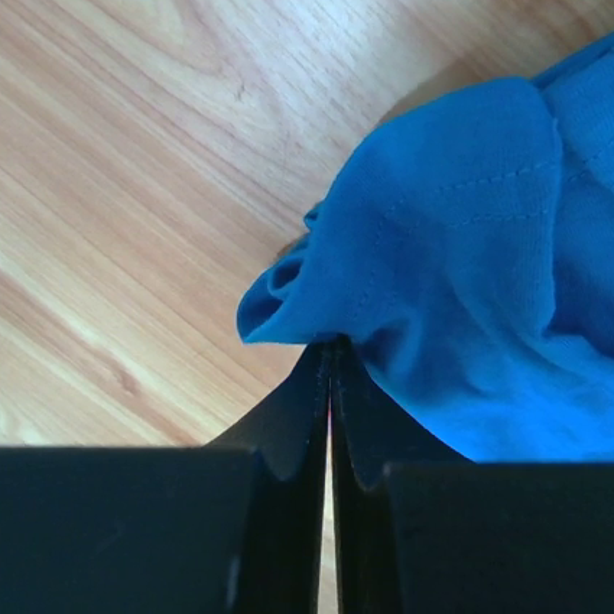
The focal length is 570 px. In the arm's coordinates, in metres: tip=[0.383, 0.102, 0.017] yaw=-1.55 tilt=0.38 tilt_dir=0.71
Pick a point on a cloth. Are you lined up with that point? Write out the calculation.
Cloth: pixel (418, 231)
Where the gripper would land: (334, 339)
Gap right in the picture ≈ 0.020 m
Gap up in the picture ≈ 0.037 m
Picture right, in the arm's axes = (cos(yaw), sin(yaw)) = (cos(-1.55), sin(-1.55)) = (0.021, -1.000)
Picture up, in the arm's axes = (-sin(yaw), cos(yaw)) = (1.000, 0.021)
Move = gap right · picture right + gap up · picture up = 0.020 · (0.021, -1.000) + 0.037 · (1.000, 0.021) = (0.037, -0.019) m
Target = tip + move = (0.383, 0.102) + (0.037, -0.019) = (0.420, 0.083) m
Length of the move = √(0.037² + (-0.019)²) = 0.042 m
Lined up (within 0.02 m)? 0.042 ≥ 0.02, so no
